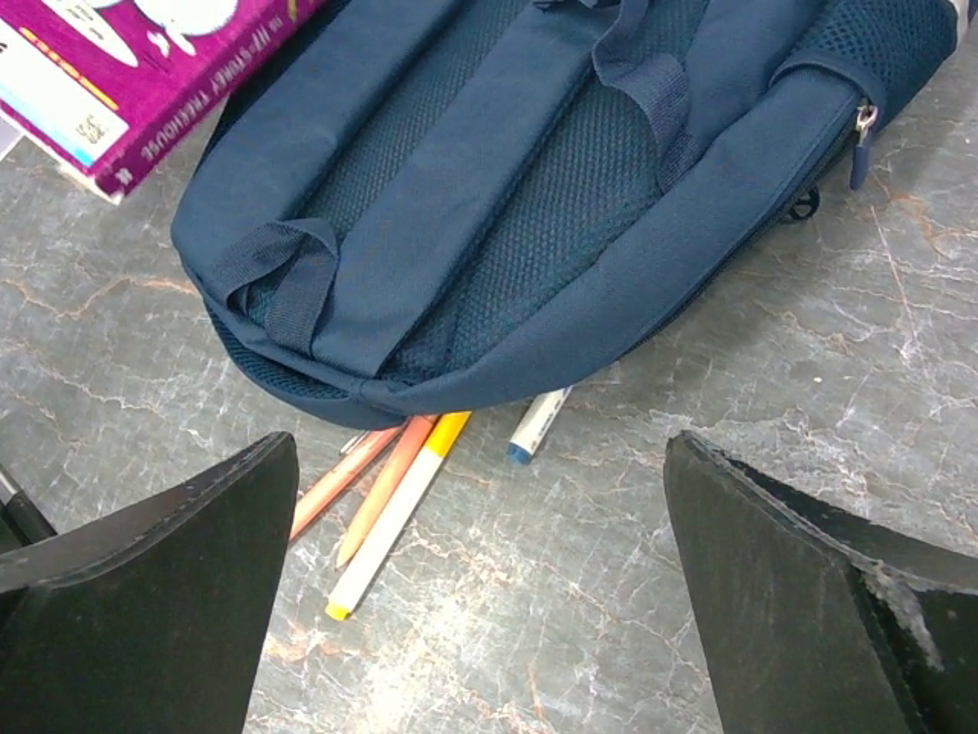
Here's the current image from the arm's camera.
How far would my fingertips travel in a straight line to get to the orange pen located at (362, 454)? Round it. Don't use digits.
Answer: Twenty-one centimetres
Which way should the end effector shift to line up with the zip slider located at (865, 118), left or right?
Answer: Right
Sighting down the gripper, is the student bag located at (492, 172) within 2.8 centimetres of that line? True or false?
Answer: False
